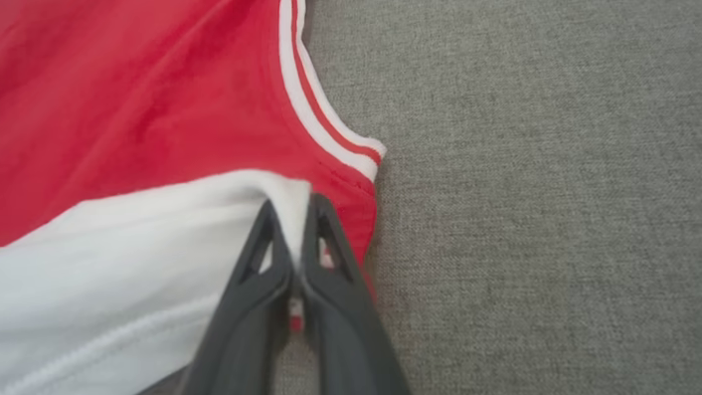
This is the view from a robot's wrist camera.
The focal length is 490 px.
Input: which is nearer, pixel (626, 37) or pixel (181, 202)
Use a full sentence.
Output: For pixel (626, 37) versus pixel (181, 202), closer to the camera is pixel (181, 202).
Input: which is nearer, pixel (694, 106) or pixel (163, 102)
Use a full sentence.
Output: For pixel (694, 106) versus pixel (163, 102), closer to the camera is pixel (694, 106).
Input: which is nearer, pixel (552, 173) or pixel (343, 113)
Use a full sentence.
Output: For pixel (552, 173) versus pixel (343, 113), closer to the camera is pixel (552, 173).
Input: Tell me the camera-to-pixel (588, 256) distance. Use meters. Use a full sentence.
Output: From the viewpoint of this photo, pixel (588, 256) is 0.141 meters away.
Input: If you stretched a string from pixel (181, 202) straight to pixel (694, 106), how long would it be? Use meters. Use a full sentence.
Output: Taking depth into account, pixel (181, 202) and pixel (694, 106) are 0.160 meters apart.
